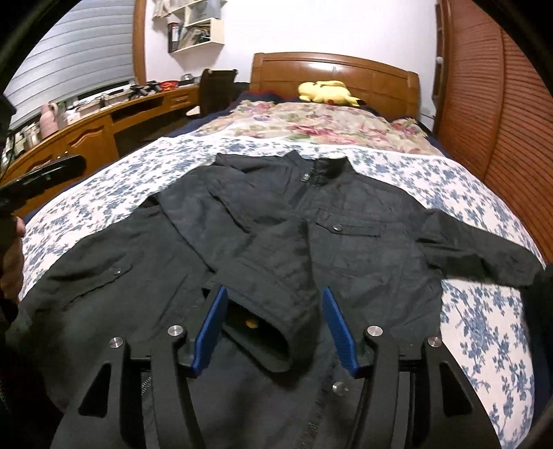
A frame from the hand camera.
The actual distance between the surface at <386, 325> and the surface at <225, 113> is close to 140.4cm.
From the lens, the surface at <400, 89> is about 118.7cm away.
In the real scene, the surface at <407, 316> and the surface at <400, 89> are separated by 181.7cm, point to point.
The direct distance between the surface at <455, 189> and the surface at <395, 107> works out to 133.7cm.
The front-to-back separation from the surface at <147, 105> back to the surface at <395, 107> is 16.9cm.
